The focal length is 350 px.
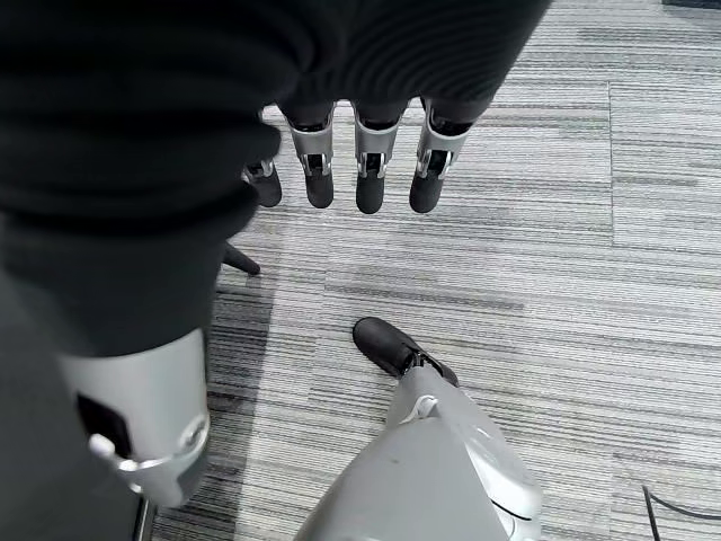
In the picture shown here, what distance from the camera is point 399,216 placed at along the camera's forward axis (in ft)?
2.087

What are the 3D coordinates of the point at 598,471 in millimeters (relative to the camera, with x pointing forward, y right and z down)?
(532, 382, 275)

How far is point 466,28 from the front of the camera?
66 millimetres

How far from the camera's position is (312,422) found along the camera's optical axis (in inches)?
23.03

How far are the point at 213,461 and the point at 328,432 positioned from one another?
20.1 centimetres

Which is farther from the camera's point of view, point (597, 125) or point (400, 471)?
point (597, 125)

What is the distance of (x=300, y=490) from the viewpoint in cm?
56.7

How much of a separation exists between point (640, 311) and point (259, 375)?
63.2cm

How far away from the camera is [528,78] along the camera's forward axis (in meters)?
0.650

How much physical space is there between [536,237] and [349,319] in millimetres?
348

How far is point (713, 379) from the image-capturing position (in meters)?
0.539

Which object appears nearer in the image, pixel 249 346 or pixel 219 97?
pixel 219 97

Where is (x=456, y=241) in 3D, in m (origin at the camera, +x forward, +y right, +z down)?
(0.618, 0.197, -0.081)

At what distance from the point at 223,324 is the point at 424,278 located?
0.367m

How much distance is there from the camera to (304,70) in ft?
0.221

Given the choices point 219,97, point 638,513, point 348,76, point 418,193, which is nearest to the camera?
point 219,97

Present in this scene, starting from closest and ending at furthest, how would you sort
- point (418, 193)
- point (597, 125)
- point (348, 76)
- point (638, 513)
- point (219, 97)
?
point (219, 97) < point (348, 76) < point (418, 193) < point (638, 513) < point (597, 125)

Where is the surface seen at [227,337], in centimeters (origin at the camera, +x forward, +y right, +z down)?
(63.4, -21.0, 8.8)

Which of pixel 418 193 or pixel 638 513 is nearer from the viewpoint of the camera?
pixel 418 193

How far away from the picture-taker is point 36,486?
9.53 inches

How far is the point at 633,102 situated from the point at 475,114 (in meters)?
0.756

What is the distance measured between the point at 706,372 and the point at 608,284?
19.1cm

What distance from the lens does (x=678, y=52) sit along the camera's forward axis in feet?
2.087
